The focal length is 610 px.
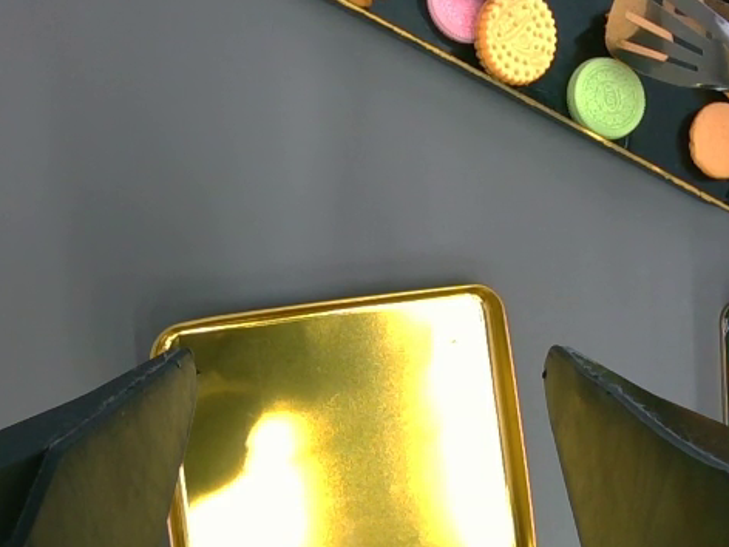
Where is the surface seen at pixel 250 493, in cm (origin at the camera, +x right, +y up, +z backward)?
(-5.5, -10.7, -28.9)

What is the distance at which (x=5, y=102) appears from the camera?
0.896 feet

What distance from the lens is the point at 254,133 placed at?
297mm

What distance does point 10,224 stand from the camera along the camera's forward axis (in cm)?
27.1

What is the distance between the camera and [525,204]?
12.89 inches

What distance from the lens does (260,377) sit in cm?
29.2

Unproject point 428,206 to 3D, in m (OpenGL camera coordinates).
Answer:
(0.033, 0.035, -0.316)

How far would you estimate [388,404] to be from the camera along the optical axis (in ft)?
1.001

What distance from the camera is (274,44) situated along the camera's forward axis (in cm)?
30.1

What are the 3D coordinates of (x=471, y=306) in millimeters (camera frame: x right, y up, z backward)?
(56, -17, -316)

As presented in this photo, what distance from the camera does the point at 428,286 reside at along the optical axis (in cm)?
31.4

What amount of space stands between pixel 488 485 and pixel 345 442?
81 millimetres

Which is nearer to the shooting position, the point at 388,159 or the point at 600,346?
the point at 388,159

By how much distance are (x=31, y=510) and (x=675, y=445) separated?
0.292 ft

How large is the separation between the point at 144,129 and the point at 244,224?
6.5 centimetres

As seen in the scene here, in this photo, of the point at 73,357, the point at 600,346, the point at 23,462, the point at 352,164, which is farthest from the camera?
the point at 600,346

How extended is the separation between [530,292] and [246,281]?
15.1 centimetres

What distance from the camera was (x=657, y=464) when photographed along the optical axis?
0.090 meters

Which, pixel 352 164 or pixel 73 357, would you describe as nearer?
pixel 73 357

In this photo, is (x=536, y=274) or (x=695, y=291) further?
(x=695, y=291)

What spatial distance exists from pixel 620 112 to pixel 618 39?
0.123 feet

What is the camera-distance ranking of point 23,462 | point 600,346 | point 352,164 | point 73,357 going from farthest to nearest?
point 600,346 > point 352,164 > point 73,357 > point 23,462

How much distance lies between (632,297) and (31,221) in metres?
0.313
